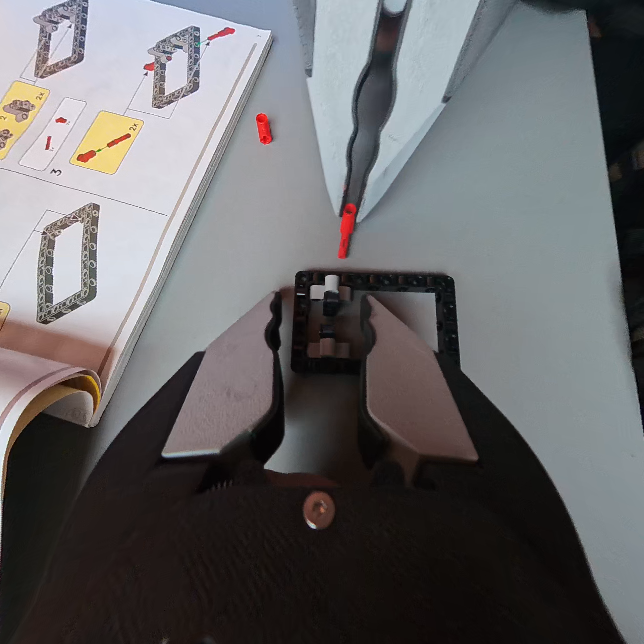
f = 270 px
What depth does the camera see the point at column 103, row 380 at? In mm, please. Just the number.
138
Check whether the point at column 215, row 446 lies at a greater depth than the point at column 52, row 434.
no
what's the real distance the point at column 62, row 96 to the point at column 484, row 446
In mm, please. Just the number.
292
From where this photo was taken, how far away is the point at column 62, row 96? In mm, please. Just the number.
174
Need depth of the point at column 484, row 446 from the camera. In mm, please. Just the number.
64
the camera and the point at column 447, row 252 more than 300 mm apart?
no
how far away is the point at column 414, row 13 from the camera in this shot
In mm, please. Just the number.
105
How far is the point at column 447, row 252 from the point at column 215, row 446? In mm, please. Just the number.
157
